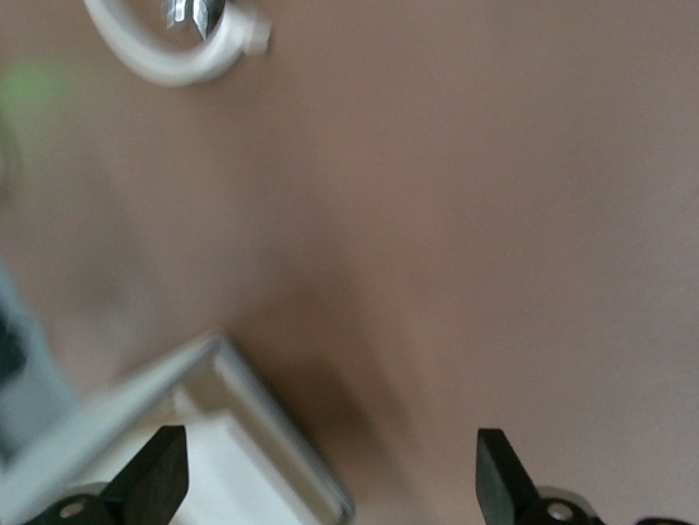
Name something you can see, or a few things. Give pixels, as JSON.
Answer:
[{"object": "ring", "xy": [170, 55]}]

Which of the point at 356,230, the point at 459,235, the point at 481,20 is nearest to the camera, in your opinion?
the point at 481,20

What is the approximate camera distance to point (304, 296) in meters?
0.473

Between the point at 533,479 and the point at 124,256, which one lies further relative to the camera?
the point at 124,256

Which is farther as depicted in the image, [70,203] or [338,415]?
[70,203]

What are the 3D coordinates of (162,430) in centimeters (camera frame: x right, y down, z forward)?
(-5.5, 4.9, 14.4)

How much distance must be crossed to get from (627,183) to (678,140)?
0.035m

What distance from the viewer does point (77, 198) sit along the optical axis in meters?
0.570

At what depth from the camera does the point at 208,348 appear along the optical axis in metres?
0.536

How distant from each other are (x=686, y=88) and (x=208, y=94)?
0.342 m

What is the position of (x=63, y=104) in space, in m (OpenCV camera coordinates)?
(-0.291, -0.161, 0.507)

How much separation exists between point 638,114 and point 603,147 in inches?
1.01

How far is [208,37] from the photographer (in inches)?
14.75

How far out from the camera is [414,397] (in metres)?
0.467

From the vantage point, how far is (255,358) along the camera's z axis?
1.821 feet

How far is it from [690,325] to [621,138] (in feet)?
0.444

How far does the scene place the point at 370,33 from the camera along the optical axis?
12.96 inches

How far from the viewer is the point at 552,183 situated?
318 mm
